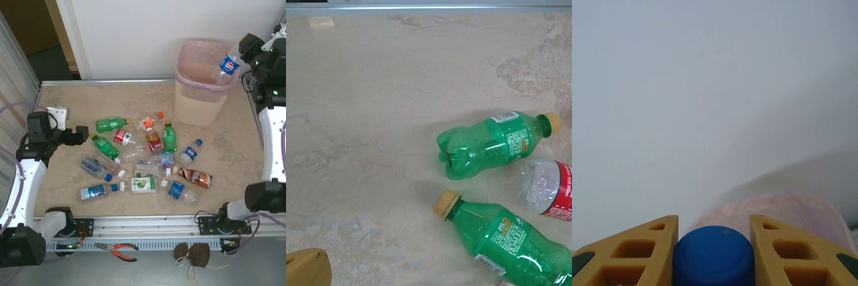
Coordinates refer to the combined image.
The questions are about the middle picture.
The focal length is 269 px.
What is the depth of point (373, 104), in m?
0.369
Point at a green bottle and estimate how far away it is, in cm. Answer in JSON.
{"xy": [515, 247], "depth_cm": 25.1}
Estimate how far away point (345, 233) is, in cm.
28.9
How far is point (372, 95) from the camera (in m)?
0.374
